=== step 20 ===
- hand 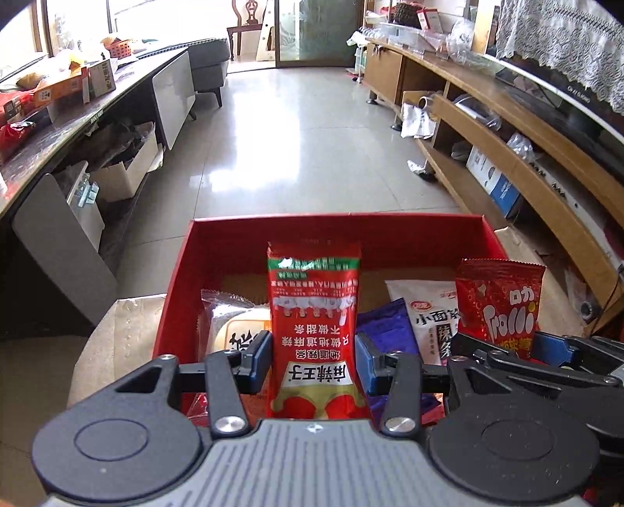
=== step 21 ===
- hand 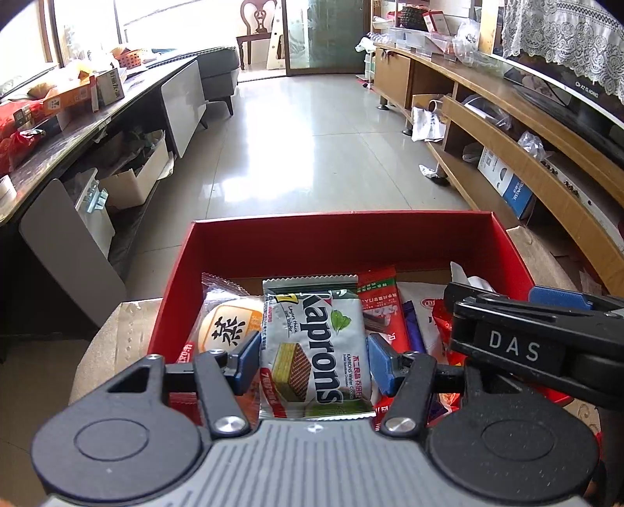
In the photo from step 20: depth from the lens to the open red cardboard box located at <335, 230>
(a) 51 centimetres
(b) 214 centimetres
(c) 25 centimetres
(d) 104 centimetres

(c)

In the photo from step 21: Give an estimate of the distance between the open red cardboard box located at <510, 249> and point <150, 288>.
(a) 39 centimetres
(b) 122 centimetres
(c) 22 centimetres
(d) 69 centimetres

(d)

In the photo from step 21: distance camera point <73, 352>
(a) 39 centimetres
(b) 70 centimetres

(a)

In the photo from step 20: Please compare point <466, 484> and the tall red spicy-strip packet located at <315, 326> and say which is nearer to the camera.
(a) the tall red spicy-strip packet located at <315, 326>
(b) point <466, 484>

(b)

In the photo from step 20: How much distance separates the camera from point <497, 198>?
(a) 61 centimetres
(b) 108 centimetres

(a)

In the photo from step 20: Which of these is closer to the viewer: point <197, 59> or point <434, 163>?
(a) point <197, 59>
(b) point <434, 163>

(b)

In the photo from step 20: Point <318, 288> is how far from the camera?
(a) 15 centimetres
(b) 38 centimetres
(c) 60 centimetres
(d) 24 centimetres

(a)

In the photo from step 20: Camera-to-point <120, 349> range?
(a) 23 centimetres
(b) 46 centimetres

(a)

